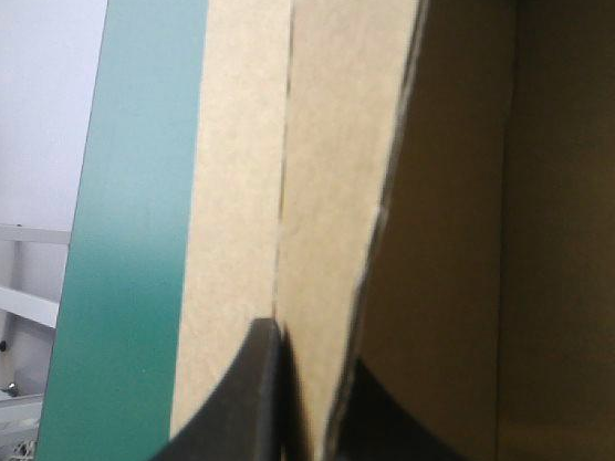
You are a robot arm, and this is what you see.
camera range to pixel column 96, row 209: 42.9 centimetres
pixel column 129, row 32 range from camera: 41.6 centimetres
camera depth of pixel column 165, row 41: 39.1 centimetres
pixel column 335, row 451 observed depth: 7.1 centimetres
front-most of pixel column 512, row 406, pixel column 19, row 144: Pixel column 512, row 406
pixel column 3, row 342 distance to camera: 169.7 centimetres
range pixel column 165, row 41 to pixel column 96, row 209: 14.1 centimetres
